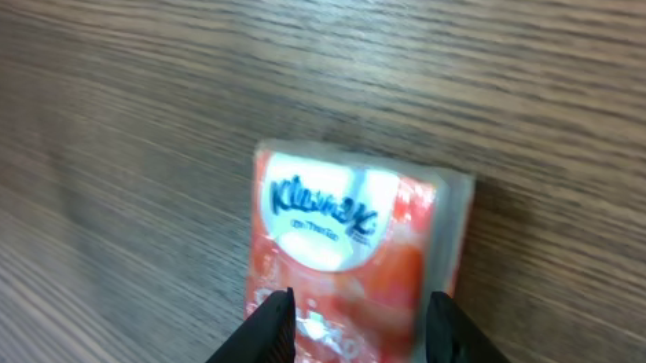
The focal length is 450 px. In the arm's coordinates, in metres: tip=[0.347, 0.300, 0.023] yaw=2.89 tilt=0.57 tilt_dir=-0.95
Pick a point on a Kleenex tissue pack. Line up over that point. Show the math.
Kleenex tissue pack: pixel (353, 226)
Spot straight below the gripper: (368, 304)
Offset right in the image ~ -0.003 m
Offset up in the image ~ 0.017 m
Image right, in the arm's axes = (cos(yaw), sin(yaw)) = (cos(2.89), sin(2.89)) = (-0.969, 0.249)
Image up, in the arm's axes = (-sin(yaw), cos(yaw)) = (-0.249, -0.969)
Move = offset right * image right + offset up * image up = -0.003 * (-0.969, 0.249) + 0.017 * (-0.249, -0.969) = (-0.001, -0.017) m
Target = tip + move = (0.347, 0.300) + (-0.001, -0.017) = (0.346, 0.283) m
Distance to move = sqrt((-0.001)**2 + (-0.017)**2) = 0.017 m
Lined up before the move (within 0.02 m)? 0.017 < 0.02, so yes
